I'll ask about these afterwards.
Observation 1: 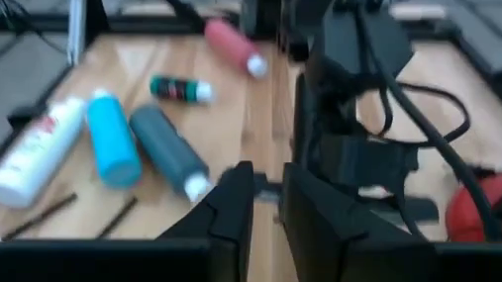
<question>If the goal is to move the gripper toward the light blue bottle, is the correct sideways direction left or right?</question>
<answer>left</answer>
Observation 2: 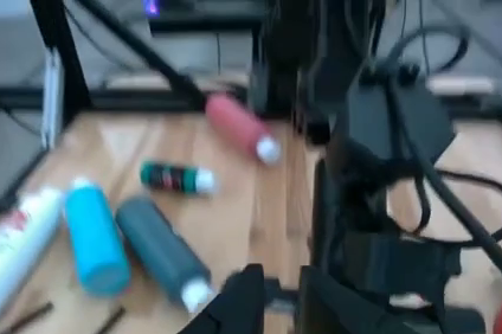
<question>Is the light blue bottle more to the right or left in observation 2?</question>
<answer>left</answer>
